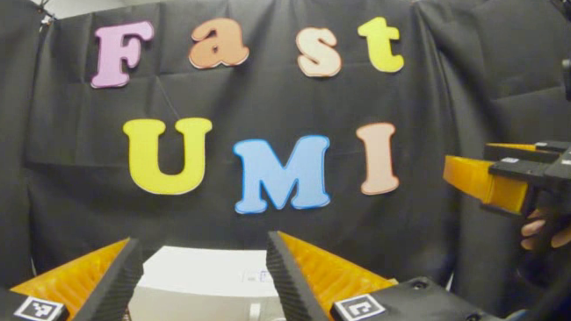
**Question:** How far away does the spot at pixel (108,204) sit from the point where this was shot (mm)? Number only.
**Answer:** 943

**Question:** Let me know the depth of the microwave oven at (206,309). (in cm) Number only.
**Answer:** 57.6

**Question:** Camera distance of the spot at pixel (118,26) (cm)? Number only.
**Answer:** 97.6

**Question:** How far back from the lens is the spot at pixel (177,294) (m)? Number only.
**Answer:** 0.573

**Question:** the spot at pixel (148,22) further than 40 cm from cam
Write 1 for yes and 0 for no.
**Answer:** 1

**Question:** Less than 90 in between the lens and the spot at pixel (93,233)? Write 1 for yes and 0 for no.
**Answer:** 1

